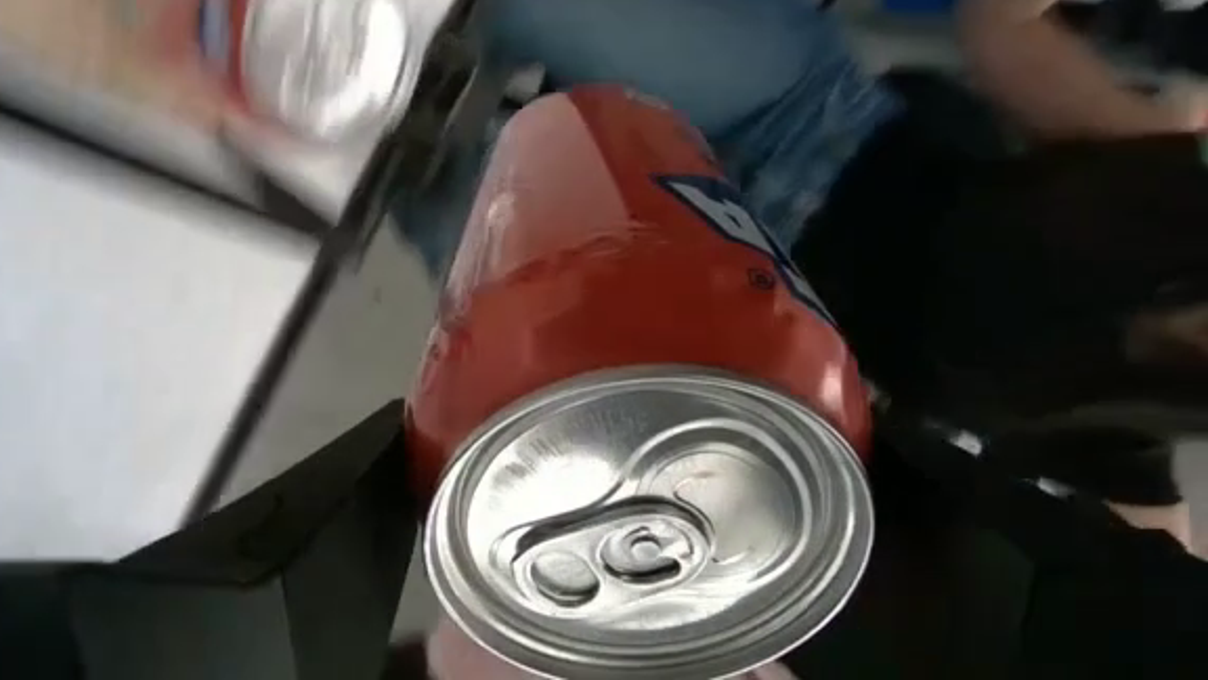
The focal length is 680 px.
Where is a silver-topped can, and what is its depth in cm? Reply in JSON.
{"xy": [653, 513], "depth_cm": 8.8}
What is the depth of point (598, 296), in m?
0.084
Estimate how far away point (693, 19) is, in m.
0.582
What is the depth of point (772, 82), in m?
0.657
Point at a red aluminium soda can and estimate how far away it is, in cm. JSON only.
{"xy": [638, 410], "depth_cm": 8.0}
